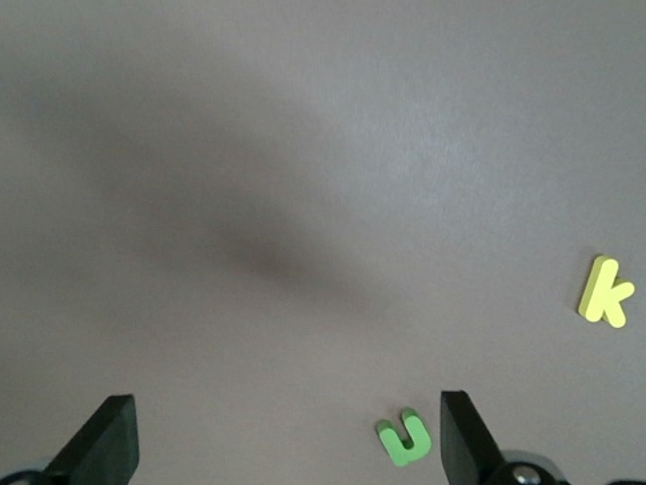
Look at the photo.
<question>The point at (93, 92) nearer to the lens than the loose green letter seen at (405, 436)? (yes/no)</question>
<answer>yes</answer>
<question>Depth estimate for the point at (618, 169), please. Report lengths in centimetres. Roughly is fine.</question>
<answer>It's roughly 25 centimetres from the lens.</answer>
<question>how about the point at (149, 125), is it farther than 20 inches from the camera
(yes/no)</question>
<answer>no</answer>
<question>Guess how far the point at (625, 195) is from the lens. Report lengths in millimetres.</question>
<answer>Roughly 255 millimetres from the viewpoint.</answer>
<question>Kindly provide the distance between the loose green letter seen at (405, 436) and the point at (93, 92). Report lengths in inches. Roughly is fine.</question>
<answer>Roughly 9 inches in a straight line.</answer>
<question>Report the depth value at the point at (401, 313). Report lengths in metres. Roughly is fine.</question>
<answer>About 0.26 metres.</answer>
